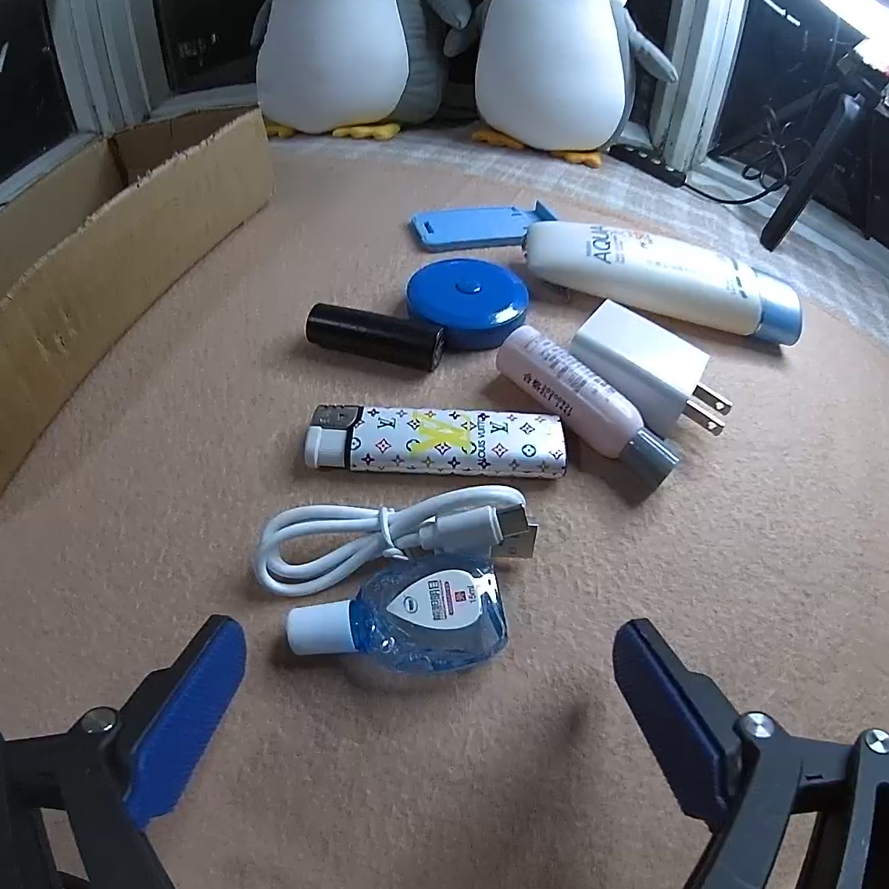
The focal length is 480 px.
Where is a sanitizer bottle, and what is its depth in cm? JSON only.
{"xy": [431, 615], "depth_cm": 11.2}
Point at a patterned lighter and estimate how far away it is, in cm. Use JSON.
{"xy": [366, 439], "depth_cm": 14.6}
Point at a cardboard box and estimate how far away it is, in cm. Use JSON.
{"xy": [62, 269], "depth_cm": 13.3}
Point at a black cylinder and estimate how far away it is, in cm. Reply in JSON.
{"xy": [396, 340], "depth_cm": 16.6}
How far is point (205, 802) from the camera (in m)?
0.100
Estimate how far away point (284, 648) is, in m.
0.124
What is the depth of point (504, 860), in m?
0.095
